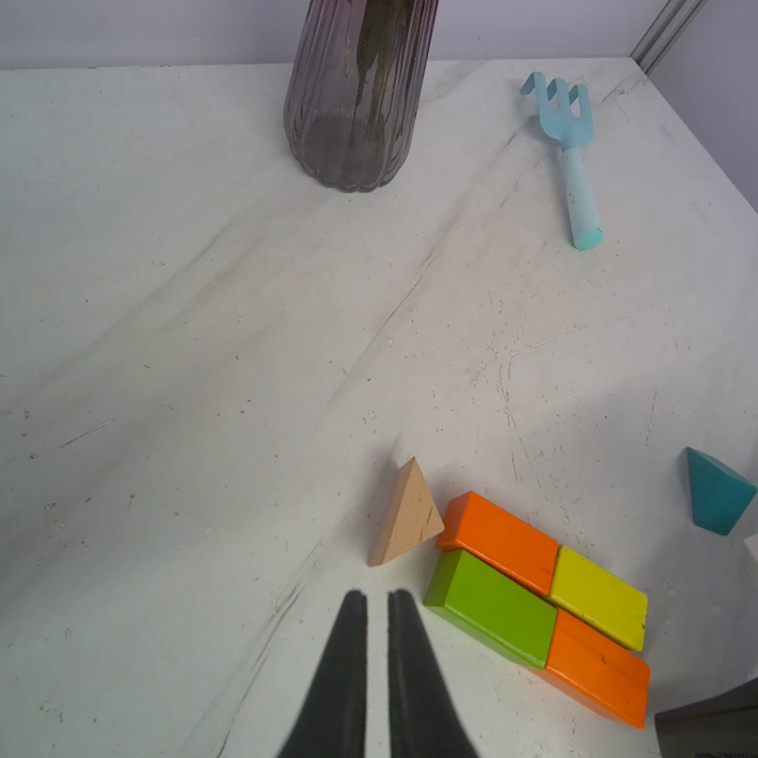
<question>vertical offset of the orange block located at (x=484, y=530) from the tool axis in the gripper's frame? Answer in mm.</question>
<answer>91 millimeters down.</answer>
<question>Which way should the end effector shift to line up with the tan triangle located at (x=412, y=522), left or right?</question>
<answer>Right.</answer>
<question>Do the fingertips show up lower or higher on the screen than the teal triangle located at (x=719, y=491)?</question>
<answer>Lower.</answer>
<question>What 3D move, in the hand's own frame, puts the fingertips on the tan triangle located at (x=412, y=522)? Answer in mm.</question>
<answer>16 millimeters right; 81 millimeters down; 107 millimeters forward.</answer>
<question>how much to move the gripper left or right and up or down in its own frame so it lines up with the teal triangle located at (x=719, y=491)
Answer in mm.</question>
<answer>243 millimeters right; 122 millimeters down.</answer>
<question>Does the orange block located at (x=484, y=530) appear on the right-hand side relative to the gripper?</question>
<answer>Yes.</answer>
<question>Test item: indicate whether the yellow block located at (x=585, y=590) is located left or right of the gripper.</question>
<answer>Right.</answer>
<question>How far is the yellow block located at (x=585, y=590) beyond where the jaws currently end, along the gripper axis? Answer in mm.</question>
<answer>Around 99 millimeters.</answer>
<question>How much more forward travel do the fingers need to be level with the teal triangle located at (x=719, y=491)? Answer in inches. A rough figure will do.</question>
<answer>Around 7 inches.</answer>
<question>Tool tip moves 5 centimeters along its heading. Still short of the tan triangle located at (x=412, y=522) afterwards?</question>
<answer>Yes.</answer>
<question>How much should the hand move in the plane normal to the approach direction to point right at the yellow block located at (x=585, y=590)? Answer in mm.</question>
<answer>114 millimeters right; 122 millimeters down.</answer>
